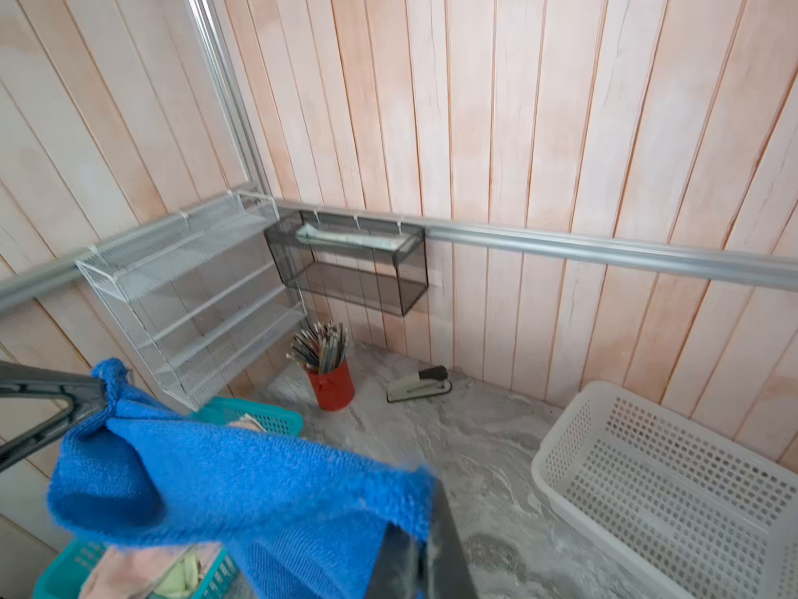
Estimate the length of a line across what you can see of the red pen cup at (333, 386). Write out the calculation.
True span ~ 8.5 cm
Edge pixels: (315, 393), (352, 381)
Span in pixels = sqrt((352 - 315)**2 + (393 - 381)**2) = 39 px
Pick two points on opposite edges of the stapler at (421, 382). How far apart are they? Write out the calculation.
True span ~ 14.2 cm
Edge pixels: (387, 389), (447, 378)
Span in pixels = sqrt((447 - 387)**2 + (389 - 378)**2) = 61 px
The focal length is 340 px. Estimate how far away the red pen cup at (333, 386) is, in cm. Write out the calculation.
Distance from the camera = focal length * true span / span in pixels = 340 * 8.5 / 39 = 74.1 cm
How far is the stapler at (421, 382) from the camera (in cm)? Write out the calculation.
Distance from the camera = focal length * true span / span in pixels = 340 * 14.2 / 61 = 79.1 cm
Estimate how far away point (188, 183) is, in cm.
72.3
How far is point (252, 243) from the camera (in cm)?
75.4
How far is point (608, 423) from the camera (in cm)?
67.9
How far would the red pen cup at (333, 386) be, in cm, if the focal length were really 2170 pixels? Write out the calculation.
Distance from the camera = focal length * true span / span in pixels = 2170 * 8.5 / 39 = 472.9 cm
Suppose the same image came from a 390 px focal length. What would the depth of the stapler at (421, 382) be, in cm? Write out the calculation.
Distance from the camera = focal length * true span / span in pixels = 390 * 14.2 / 61 = 90.8 cm
